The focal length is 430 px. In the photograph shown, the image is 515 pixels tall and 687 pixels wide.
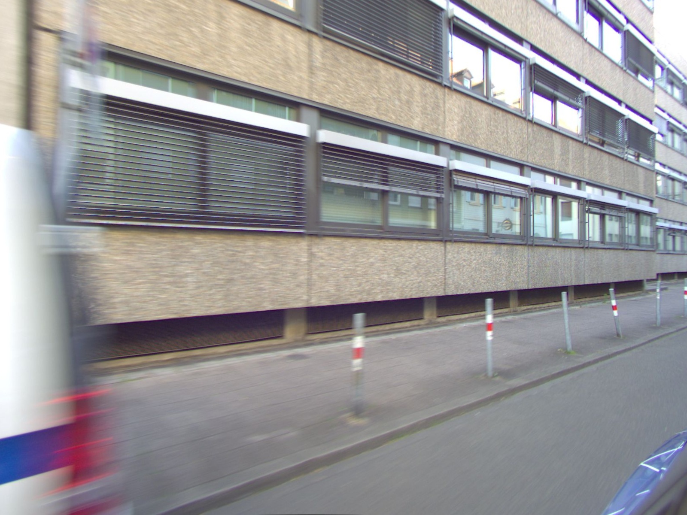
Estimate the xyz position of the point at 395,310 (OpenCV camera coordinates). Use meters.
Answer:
(1.00, 1.00, 8.38)

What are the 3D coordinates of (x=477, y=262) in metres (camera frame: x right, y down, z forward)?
(2.90, 0.10, 9.54)

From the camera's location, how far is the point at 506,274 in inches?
405

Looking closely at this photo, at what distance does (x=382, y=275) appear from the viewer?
24.9 feet

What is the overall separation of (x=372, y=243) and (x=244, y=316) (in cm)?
253

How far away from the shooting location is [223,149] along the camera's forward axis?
18.3 ft

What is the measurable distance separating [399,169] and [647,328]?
19.6ft

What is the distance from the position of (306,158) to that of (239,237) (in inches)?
64.5

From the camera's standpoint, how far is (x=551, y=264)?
38.7ft

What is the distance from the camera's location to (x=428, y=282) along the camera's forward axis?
8.42 meters

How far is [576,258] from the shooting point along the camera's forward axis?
12.8 m

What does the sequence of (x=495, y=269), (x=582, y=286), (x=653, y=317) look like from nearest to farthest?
(x=495, y=269), (x=653, y=317), (x=582, y=286)

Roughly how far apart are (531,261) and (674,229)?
68.7ft

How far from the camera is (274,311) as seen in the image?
6.56 meters

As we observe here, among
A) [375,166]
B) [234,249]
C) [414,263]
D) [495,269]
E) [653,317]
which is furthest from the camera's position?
[653,317]

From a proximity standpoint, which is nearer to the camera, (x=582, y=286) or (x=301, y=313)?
(x=301, y=313)

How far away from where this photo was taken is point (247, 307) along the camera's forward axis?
19.2ft

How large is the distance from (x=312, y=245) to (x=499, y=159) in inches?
232

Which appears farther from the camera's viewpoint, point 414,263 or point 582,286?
point 582,286

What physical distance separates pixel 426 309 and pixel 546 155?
582cm

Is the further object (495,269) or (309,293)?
(495,269)

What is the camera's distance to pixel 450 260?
8.86m

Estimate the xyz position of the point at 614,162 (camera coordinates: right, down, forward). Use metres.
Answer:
(8.92, -3.04, 14.76)
